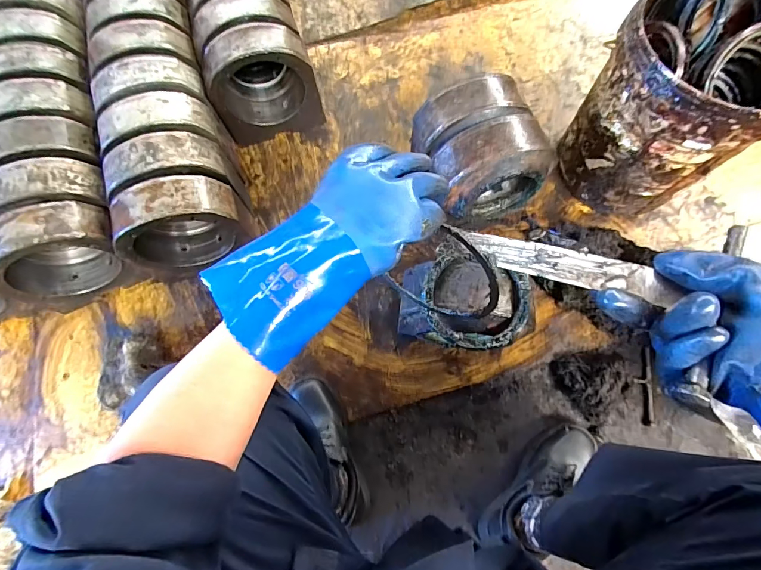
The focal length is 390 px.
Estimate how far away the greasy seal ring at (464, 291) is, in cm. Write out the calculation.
Opposite edges: (454, 240), (454, 347)
Physical size ~ 15.4 cm
Size in pixels = 347 - 240 = 107 px
Depth = focal length * physical size / size in pixels = 390 * 15.4 / 107 = 56.1 cm
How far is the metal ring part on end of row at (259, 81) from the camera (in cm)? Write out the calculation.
Opposite edges: (202, 75), (314, 75)
Physical size ~ 24.0 cm
Size in pixels = 314 - 202 = 112 px
Depth = focal length * physical size / size in pixels = 390 * 24.0 / 112 = 83.6 cm
